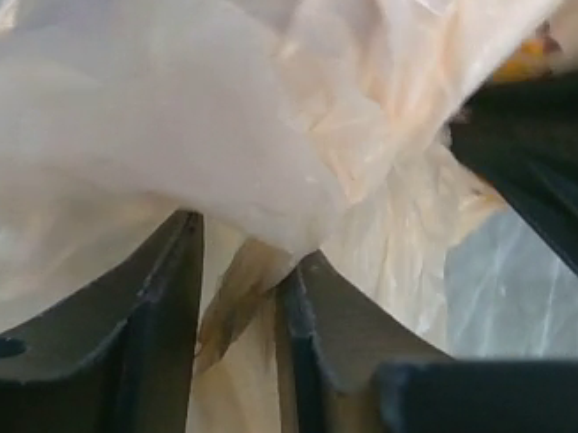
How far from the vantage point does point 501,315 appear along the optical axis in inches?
16.56

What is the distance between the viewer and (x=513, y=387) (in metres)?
0.036

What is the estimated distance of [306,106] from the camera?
135 mm

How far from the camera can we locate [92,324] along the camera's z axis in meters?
0.090

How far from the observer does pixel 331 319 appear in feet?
0.321

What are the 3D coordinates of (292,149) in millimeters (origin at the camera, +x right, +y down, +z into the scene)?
(1, -13, 136)

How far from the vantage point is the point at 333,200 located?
0.444 ft

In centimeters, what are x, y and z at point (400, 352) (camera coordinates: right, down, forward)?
(1.3, 1.5, 8.1)

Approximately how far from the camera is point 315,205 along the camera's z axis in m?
0.136

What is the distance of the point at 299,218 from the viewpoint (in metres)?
0.137

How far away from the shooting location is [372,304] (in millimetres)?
101

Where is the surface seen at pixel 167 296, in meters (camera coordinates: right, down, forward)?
(-0.020, 0.013, 0.113)

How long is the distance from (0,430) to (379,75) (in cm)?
9.9
